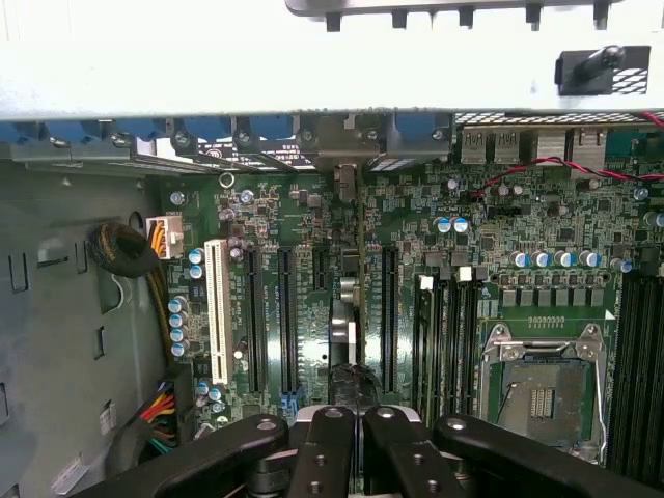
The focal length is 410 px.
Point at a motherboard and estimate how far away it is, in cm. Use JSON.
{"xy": [499, 239], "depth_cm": 24.1}
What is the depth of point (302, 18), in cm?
24.6
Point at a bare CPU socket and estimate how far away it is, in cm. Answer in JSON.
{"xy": [544, 390], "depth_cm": 25.1}
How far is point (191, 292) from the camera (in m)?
0.247
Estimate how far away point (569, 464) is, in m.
0.083
